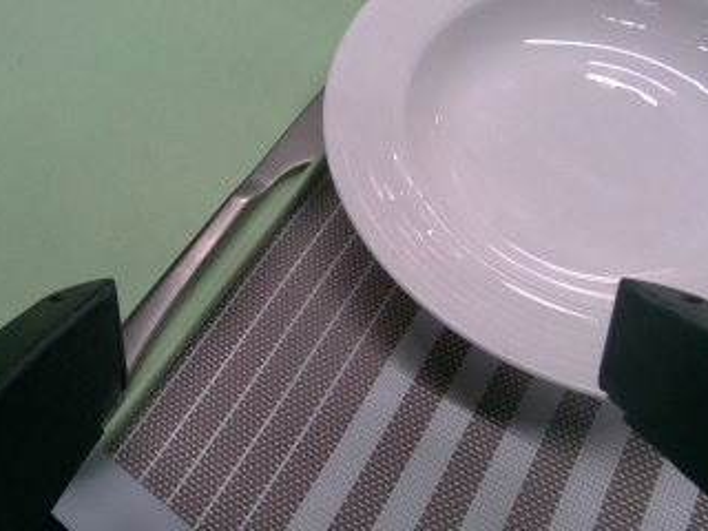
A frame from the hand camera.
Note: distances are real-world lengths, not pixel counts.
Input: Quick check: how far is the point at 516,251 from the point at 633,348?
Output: The distance separating the point at 516,251 and the point at 633,348 is roughly 0.103 m.
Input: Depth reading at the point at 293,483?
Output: Measured from the camera, the point at 293,483 is 0.158 m away.
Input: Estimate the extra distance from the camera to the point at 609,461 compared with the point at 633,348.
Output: From the viewpoint, the point at 609,461 is farther than the point at 633,348 by approximately 0.076 m.
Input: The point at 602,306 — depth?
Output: Looking through the camera, the point at 602,306 is about 0.171 m away.
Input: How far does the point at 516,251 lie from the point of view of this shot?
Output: The point at 516,251 appears at a camera distance of 0.186 m.
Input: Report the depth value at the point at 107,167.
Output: The photo places the point at 107,167 at a depth of 0.211 m.
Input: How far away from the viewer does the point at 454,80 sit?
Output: In this image, the depth of the point at 454,80 is roughly 0.212 m.
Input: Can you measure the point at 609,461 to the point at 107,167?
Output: A string stretched from the point at 609,461 to the point at 107,167 would measure 0.229 m.
